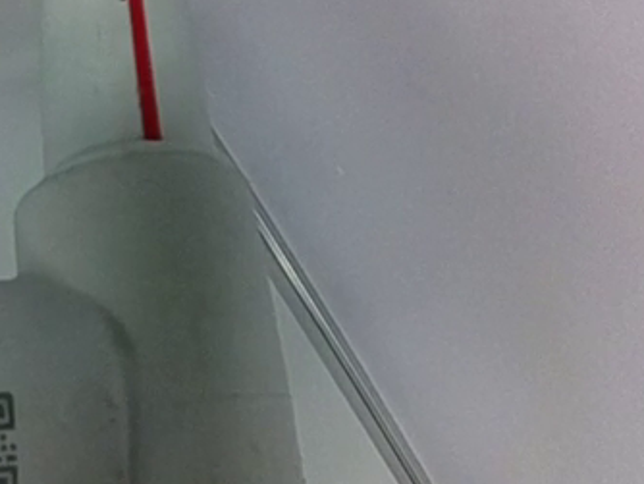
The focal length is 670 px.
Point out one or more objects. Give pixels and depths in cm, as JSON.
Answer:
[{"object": "QR-marked pipe tee", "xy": [151, 400], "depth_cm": 6.6}]

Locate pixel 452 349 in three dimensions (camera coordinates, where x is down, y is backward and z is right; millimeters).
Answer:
(92, -562, 113)

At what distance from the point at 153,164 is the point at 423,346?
0.526 meters

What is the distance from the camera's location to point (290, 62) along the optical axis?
1.767 ft

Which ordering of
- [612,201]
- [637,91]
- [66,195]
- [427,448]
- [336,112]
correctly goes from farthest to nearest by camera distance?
[427,448] → [336,112] → [612,201] → [637,91] → [66,195]

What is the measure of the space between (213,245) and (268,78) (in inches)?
19.86

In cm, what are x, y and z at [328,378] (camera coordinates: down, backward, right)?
(12.3, -59.3, 0.8)

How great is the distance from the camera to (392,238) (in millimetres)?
554

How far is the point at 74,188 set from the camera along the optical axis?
0.074 metres

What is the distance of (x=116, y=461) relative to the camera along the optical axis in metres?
0.061

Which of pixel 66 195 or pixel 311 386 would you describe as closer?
pixel 66 195

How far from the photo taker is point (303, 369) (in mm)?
578

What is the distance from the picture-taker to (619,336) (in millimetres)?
458

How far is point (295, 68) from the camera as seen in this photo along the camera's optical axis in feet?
1.765

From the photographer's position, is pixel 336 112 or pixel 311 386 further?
pixel 311 386

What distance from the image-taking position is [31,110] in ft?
1.610

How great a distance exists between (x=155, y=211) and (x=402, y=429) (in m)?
0.602

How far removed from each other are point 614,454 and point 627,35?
32.4cm
